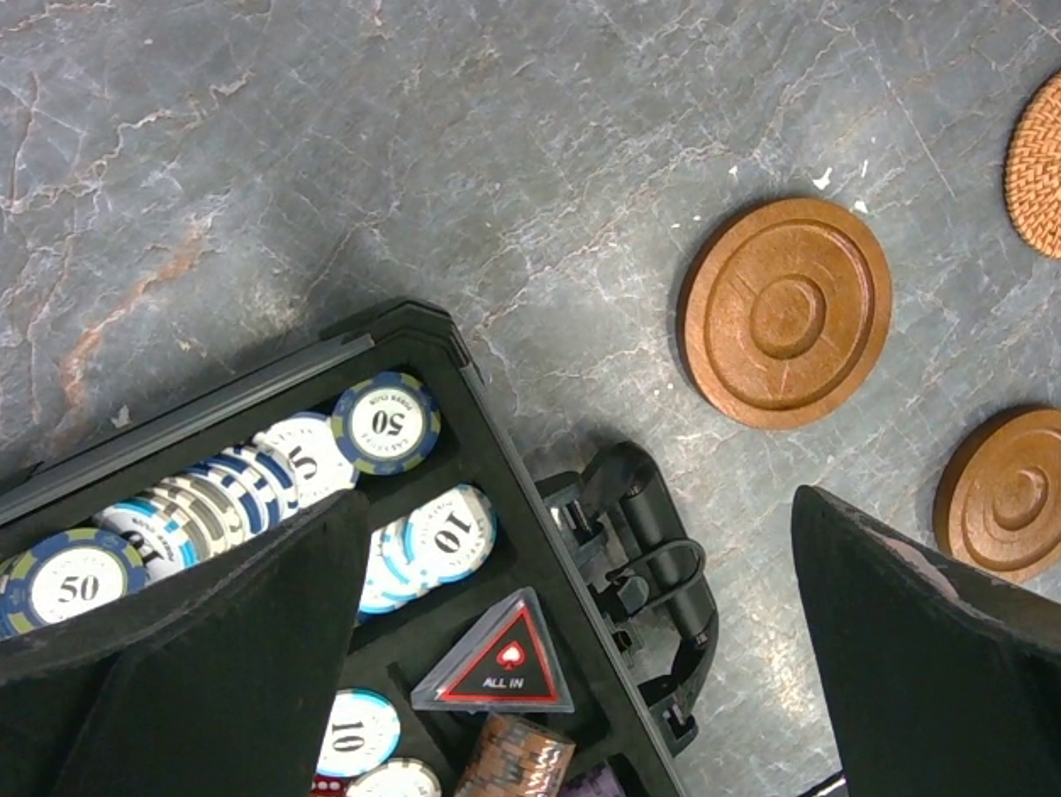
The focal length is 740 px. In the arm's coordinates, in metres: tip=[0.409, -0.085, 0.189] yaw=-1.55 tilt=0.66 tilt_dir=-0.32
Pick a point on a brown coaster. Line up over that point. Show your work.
Brown coaster: pixel (792, 292)
Going straight down, the gripper lands at: (473, 348)
Gap right in the picture ~ 0.149 m
Gap up in the picture ~ 0.020 m
Picture right, in the arm's axes = (cos(yaw), sin(yaw)) = (cos(-1.55), sin(-1.55)) = (0.021, -1.000)
Picture up, in the arm's axes = (-sin(yaw), cos(yaw)) = (1.000, 0.021)
Move = gap right * picture right + gap up * picture up = 0.149 * (0.021, -1.000) + 0.020 * (1.000, 0.021) = (0.023, -0.149) m
Target = tip + move = (0.409, -0.085) + (0.023, -0.149) = (0.432, -0.234) m
Distance to move = sqrt(0.023**2 + (-0.149)**2) = 0.151 m
Lined up already (within 0.02 m)? 0.151 >= 0.02, so no
